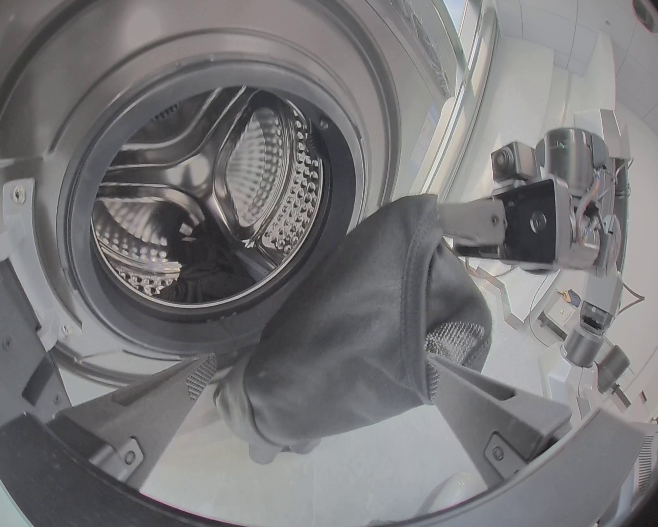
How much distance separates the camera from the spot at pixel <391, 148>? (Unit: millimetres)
Close to 254 millimetres.
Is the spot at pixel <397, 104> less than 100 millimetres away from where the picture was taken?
No.
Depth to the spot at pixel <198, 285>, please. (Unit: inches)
About 14.5 inches from the camera.
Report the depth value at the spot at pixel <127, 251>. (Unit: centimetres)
About 31.7 centimetres.
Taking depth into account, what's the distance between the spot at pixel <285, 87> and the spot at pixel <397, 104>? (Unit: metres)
~0.160 metres
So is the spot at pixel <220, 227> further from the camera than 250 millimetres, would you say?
Yes.
